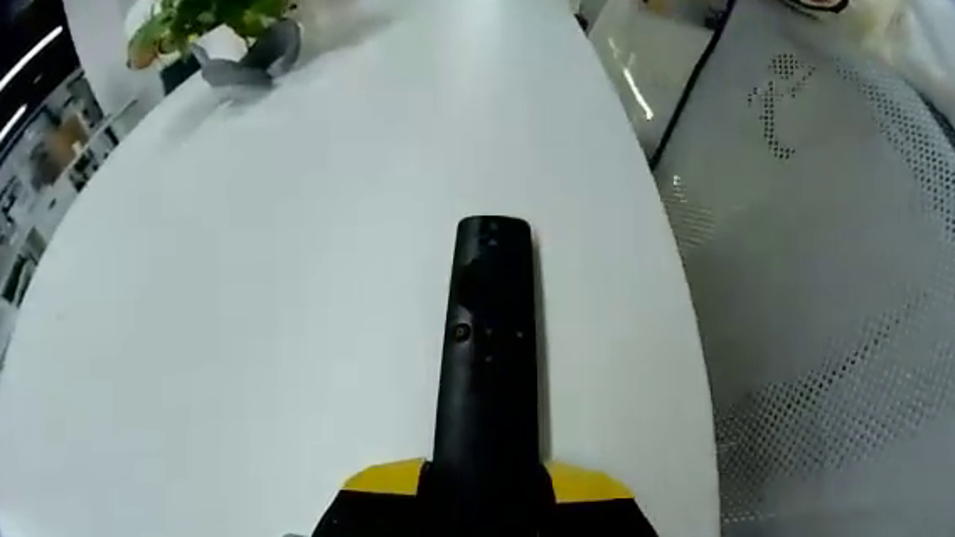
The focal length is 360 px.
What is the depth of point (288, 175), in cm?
24.0
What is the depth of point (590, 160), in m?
0.224
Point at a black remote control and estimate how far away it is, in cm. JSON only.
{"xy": [484, 475], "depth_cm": 10.1}
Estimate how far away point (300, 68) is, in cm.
40.4
